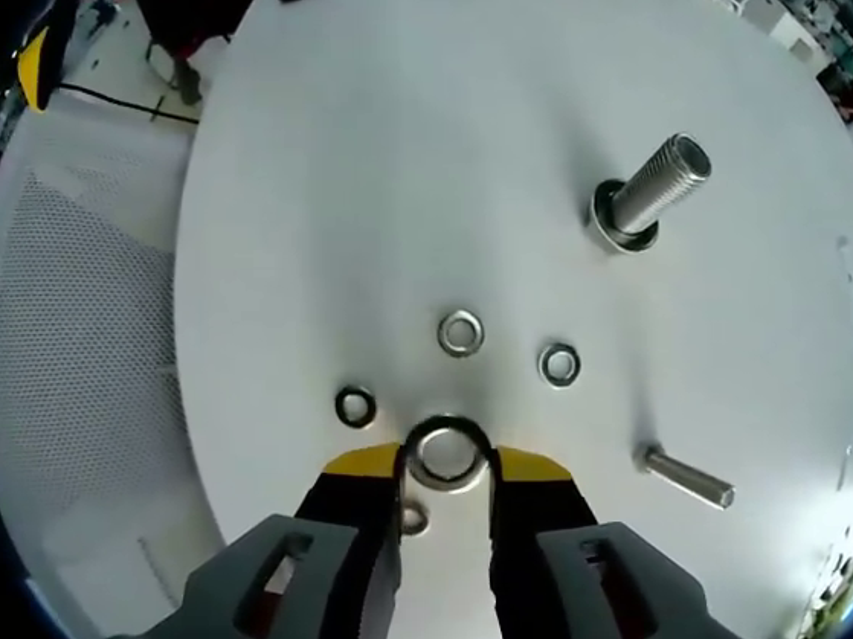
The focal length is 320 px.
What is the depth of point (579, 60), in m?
0.148
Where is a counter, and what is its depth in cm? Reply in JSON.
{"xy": [395, 118], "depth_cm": 14.8}
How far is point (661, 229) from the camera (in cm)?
13.0
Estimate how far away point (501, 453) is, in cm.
9.7
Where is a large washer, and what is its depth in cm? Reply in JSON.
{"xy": [447, 424], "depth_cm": 12.2}
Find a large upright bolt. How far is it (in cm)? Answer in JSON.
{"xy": [646, 195], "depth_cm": 9.2}
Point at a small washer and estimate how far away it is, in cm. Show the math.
Pixel: (460, 331)
Opposite edges: (444, 317), (477, 350)
Size in the image = sqrt((477 - 444)^2 + (350 - 317)^2) = 47 px
True size: about 1.9 cm
Distance from the camera = focal length * true size / size in the image = 320 * 1.9 / 47 = 12.9 cm
